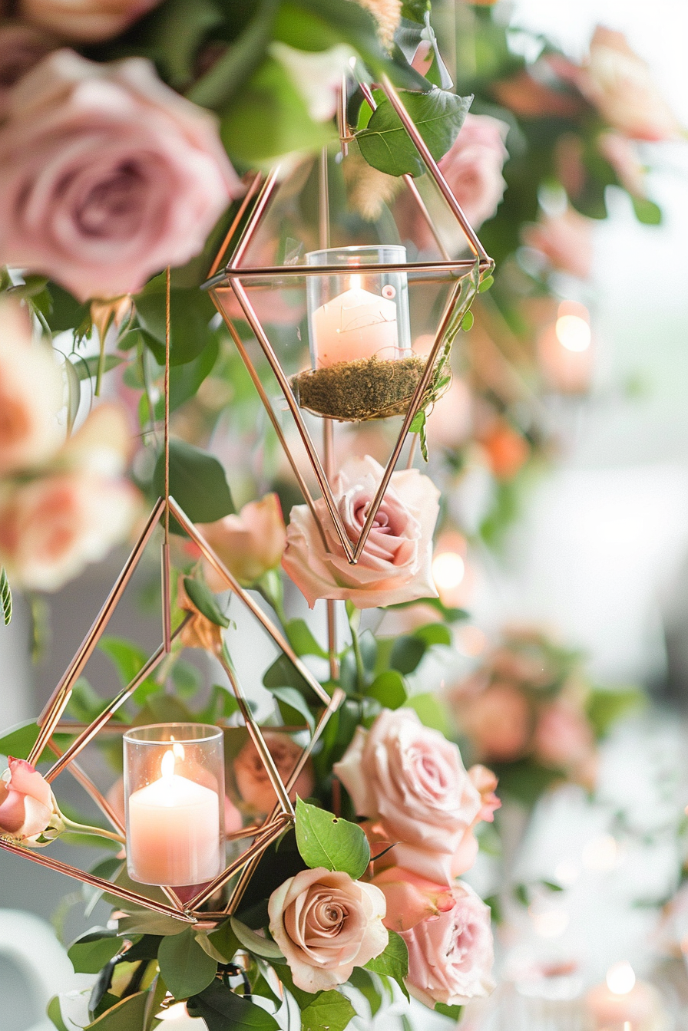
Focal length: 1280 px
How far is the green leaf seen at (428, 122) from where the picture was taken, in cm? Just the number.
53.6
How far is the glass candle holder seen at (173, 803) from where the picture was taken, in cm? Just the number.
56.7
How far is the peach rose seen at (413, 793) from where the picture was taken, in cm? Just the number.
64.0
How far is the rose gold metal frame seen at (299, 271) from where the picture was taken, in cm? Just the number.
53.5
